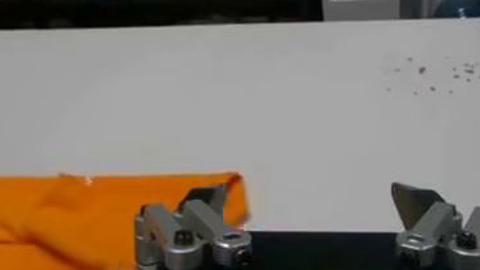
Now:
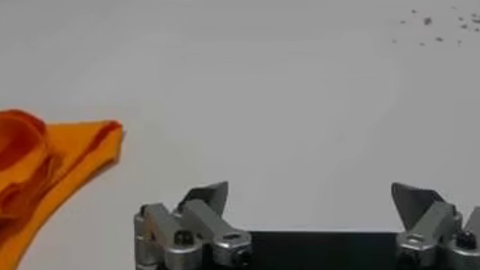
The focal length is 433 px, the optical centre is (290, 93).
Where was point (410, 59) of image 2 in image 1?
[404, 108]
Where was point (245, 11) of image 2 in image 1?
[251, 54]
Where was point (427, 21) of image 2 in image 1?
[421, 70]
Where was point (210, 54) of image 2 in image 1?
[217, 97]
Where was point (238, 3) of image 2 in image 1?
[244, 45]
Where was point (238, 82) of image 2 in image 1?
[241, 127]
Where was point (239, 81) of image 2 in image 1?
[243, 125]
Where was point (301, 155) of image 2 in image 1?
[299, 202]
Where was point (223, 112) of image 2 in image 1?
[227, 156]
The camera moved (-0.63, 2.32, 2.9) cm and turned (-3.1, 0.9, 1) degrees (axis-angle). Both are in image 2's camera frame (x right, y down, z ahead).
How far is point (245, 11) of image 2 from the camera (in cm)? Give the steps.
Match in image 1: (251, 54)
Lens distortion: small
Without the rotation = (251, 54) rotated by (3.1, -0.9, -1) degrees = (243, 31)
Disparity in y = 31 - 11 = 20 px
Pixels from centre = 31 - 93 = -62 px
Depth = (focal length · move down - pixels from centre · move ahead) / disparity = (433 · 2.32 - (-62) · 2.9) / 20 = (1004.56 - (-179.8)) / 20 = 1184.36 / 20 = 59.2 cm
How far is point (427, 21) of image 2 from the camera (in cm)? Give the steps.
Match in image 1: (421, 70)
Lens distortion: small
Without the rotation = (421, 70) rotated by (3.1, -0.9, -1) degrees = (414, 44)
Disparity in y = 44 - 21 = 23 px
Pixels from centre = 44 - 93 = -49 px
Depth = (focal length · move down - pixels from centre · move ahead) / disparity = (433 · 2.32 - (-49) · 2.9) / 23 = (1004.56 - (-142.1)) / 23 = 1146.66 / 23 = 49.9 cm
